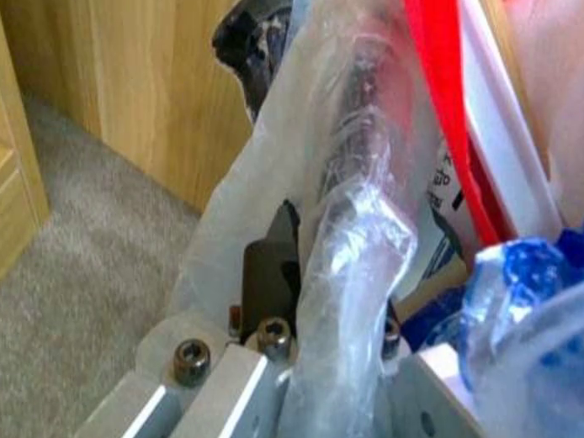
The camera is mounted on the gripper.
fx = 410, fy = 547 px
Question: Length of the straight line joining the point at x=111, y=22 and the point at x=496, y=139, in mm?
Answer: about 318 mm

Question: For my depth test, please say which of the point at x=496, y=139 and the point at x=74, y=202 is the farther object.
Answer: the point at x=74, y=202

Question: What's the distance from my viewpoint to the point at x=111, y=22, in mm?
Answer: about 335 mm

Question: what depth is the point at x=35, y=316 at
[mm]
Answer: about 338 mm

Question: Along the viewing direction, how far away is the point at x=204, y=113, in mm?
Answer: about 357 mm

Question: Next, the distance between the point at x=42, y=337 and the point at x=61, y=55. [mm]
Answer: about 201 mm

Question: Can you estimate how far the point at x=35, y=316 is from the point at x=204, y=113, in mm?
Answer: about 199 mm

